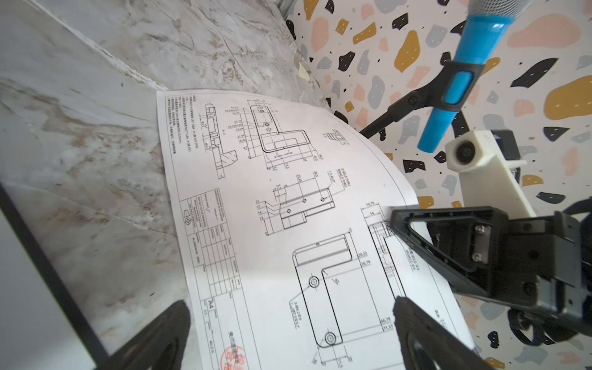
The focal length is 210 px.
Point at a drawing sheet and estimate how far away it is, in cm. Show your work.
Location: (284, 189)
Opposite edges: (180, 249), (417, 204)
Span in the image = √((417 − 180)² + (249 − 204)²) = 241 px
True span ≈ 20.7 cm
Depth = focal length × true span / span in the image = 210 × 20.7 / 241 = 18.0 cm
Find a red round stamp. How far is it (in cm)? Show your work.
Location: (235, 353)
Opposite edges: (221, 357), (245, 357)
Span in the image = 245 − 221 = 24 px
True span ≈ 1.8 cm
Depth = focal length × true span / span in the image = 210 × 1.8 / 24 = 15.8 cm
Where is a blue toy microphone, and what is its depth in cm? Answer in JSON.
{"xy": [492, 14], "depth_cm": 18.9}
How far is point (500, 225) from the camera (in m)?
0.160
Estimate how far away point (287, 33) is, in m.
0.451
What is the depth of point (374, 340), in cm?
14.2
